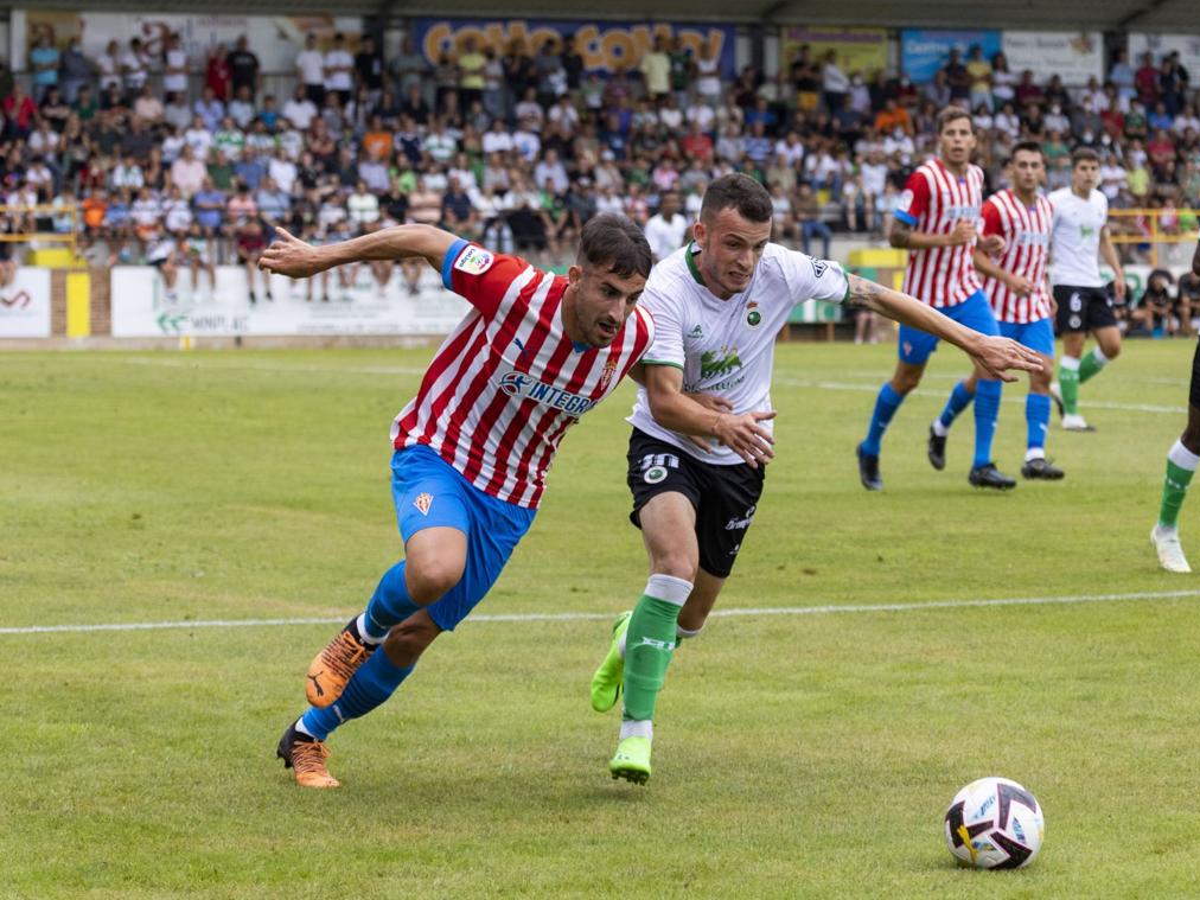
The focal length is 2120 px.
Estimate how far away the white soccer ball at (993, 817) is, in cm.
559.8
